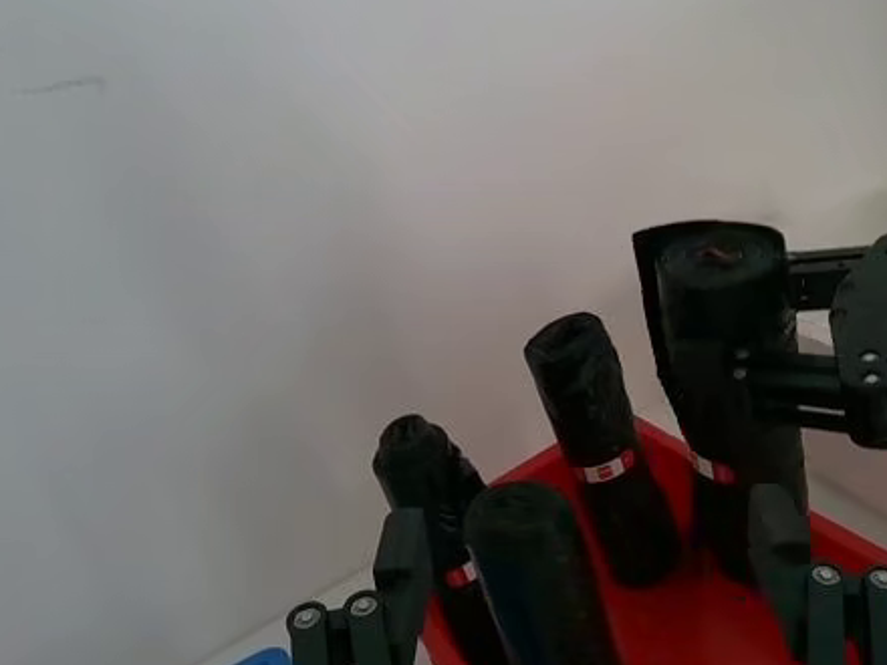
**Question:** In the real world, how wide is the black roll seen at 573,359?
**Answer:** Maybe 39 mm.

